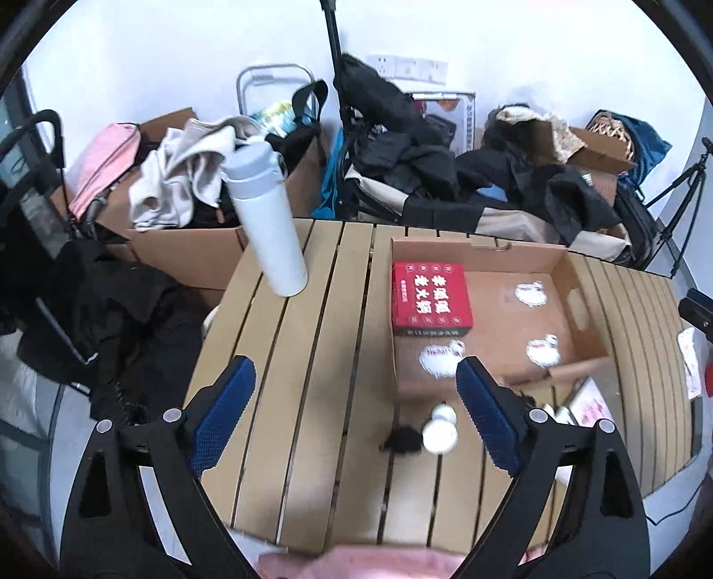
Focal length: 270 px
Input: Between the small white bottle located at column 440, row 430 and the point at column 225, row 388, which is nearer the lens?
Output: The point at column 225, row 388 sits closer.
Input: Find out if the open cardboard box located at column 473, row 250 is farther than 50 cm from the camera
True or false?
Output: false
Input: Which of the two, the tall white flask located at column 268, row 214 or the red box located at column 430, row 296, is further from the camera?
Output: Probably the red box.
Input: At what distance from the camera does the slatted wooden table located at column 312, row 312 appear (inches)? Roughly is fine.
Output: I'd estimate 16 in.
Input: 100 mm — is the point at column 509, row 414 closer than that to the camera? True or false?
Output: true
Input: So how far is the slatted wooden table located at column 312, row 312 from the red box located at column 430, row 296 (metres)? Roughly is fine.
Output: About 0.17 m apart.
